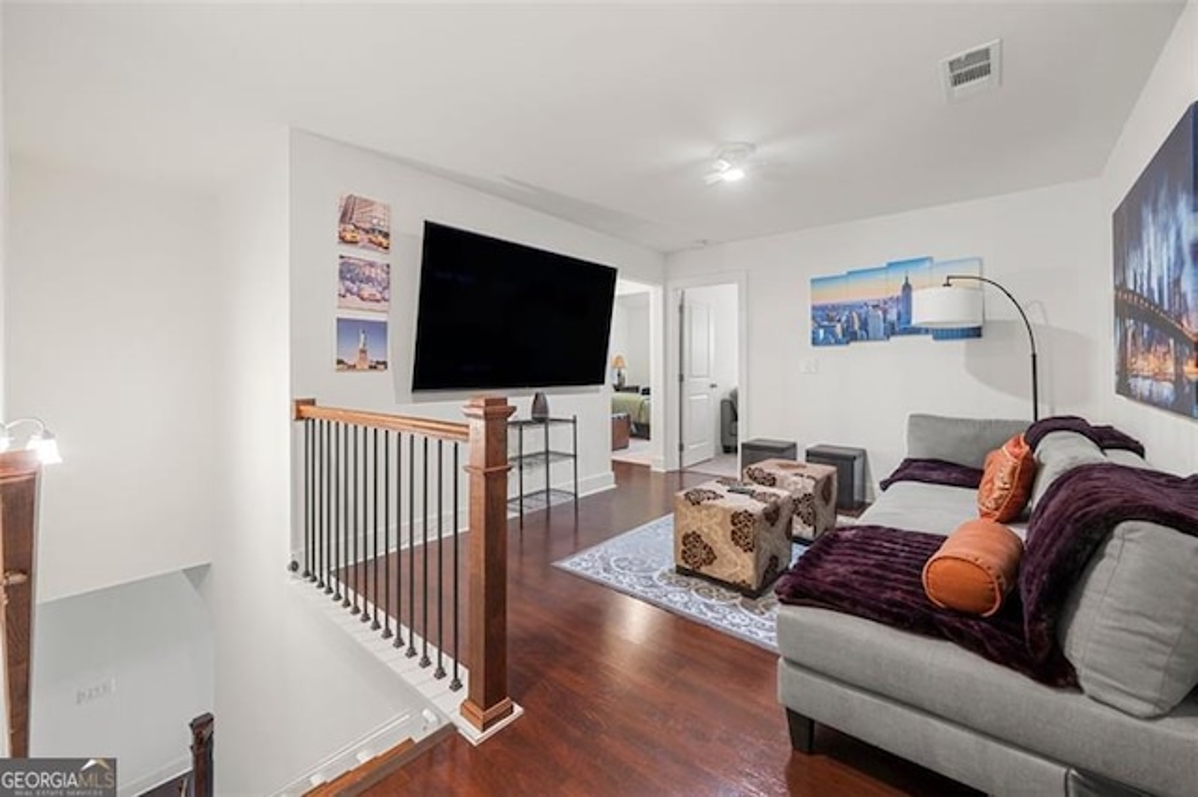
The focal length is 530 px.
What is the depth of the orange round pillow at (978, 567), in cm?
146.1
